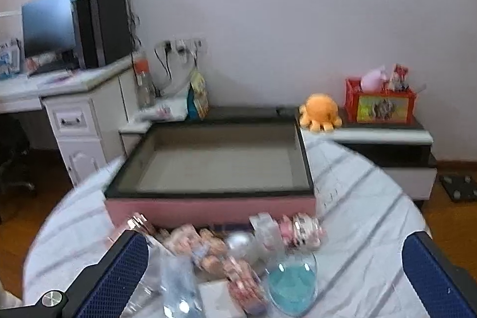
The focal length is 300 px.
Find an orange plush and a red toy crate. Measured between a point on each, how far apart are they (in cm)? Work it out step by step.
Orange plush: pixel (321, 111), depth ≈ 131.3 cm
Red toy crate: pixel (381, 107), depth ≈ 136.6 cm
Difference in the image plane ≈ 30.3 cm
Depth difference = 136.6 - 131.3 = 5.3 cm
Total distance = sqrt(difference in the image plane^2 + depth difference^2) = sqrt(30.3^2 + 5.3^2) = 30.8 cm
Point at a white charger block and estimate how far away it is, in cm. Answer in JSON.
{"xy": [222, 314], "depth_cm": 25.1}
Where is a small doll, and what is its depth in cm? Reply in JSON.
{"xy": [244, 287], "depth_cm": 25.9}
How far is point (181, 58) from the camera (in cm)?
152.3
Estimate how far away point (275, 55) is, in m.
1.51
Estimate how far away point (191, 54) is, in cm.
151.2
